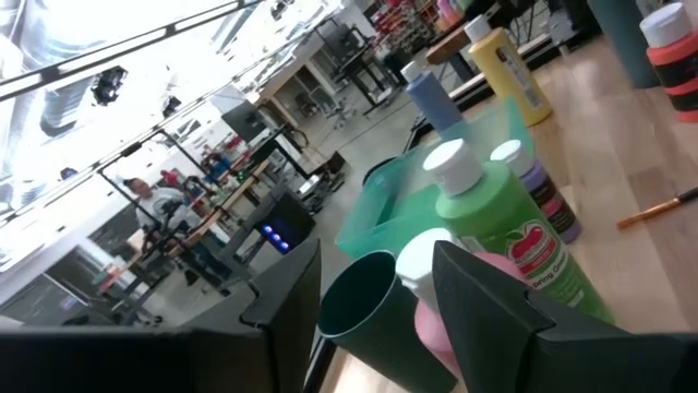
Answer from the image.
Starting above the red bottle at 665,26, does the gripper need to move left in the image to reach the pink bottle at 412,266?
Yes.
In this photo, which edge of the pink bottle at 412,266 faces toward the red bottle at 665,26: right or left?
Right.
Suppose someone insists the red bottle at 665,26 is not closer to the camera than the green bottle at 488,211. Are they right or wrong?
Right.
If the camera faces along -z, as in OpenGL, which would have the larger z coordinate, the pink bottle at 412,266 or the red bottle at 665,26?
The pink bottle.
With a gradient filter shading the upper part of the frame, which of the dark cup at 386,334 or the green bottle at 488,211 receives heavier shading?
The green bottle.
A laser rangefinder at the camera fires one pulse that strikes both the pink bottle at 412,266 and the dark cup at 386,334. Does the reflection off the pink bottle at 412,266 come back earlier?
Yes.
